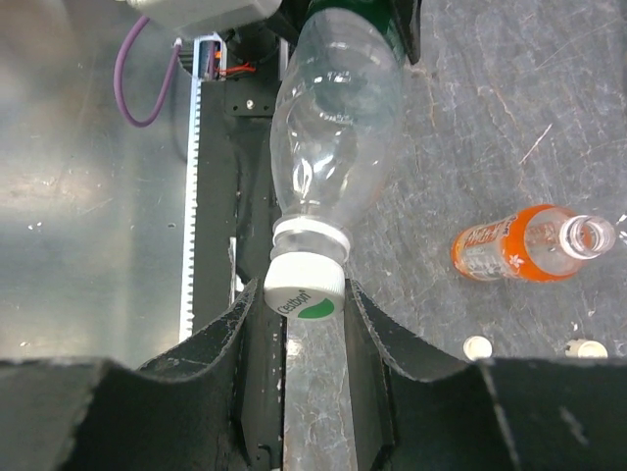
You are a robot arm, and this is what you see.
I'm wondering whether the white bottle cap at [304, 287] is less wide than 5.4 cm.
yes
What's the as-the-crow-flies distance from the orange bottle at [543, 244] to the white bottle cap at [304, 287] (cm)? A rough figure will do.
24
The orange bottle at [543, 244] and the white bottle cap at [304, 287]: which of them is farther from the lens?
orange bottle
